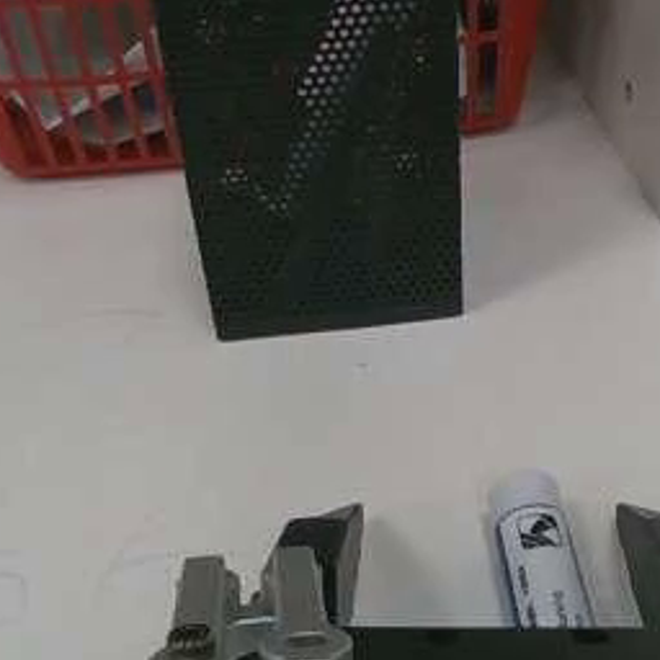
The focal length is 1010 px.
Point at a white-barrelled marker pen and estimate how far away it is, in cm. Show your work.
Position in the image: (534, 553)
Opposite edges: (499, 562), (574, 544)
Apparent size = √((574 − 499)² + (562 − 544)²) = 77 px
Actual size ≈ 1.6 cm
Distance from the camera = focal length × actual size ÷ apparent size = 1010 × 1.6 ÷ 77 = 21.0 cm
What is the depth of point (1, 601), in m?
0.219
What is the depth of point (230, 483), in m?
0.245
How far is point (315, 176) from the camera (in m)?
0.262
